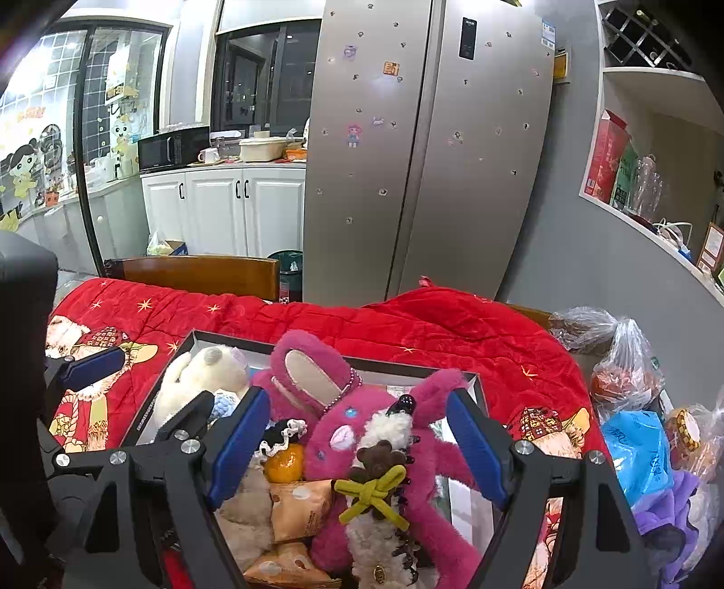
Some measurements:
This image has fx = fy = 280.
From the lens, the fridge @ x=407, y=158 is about 88.9 centimeters away.
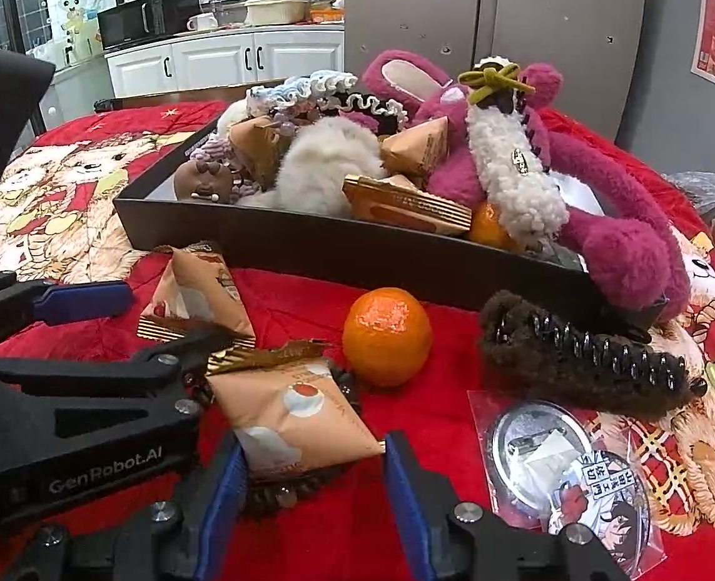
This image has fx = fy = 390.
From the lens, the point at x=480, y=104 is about 17.0 centimeters away.
